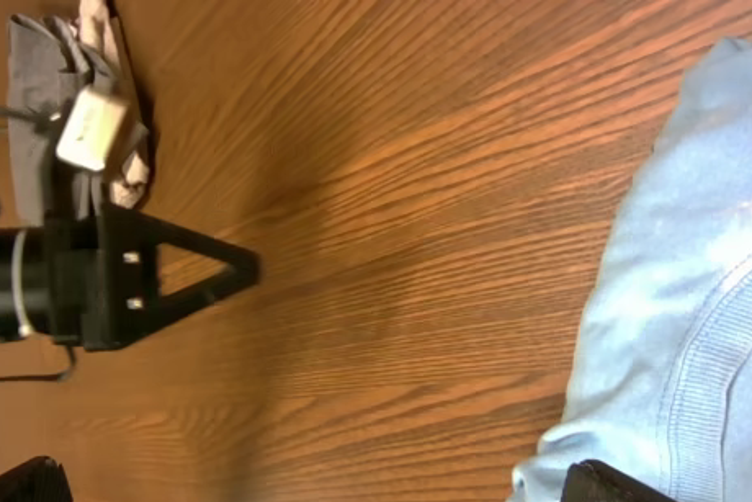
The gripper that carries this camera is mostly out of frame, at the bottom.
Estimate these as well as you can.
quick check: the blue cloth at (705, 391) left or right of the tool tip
Hmm, right.

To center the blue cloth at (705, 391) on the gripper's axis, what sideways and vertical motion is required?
It's 148 millimetres to the right and 46 millimetres down in the gripper's frame.

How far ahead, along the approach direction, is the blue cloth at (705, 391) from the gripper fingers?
Approx. 95 millimetres.

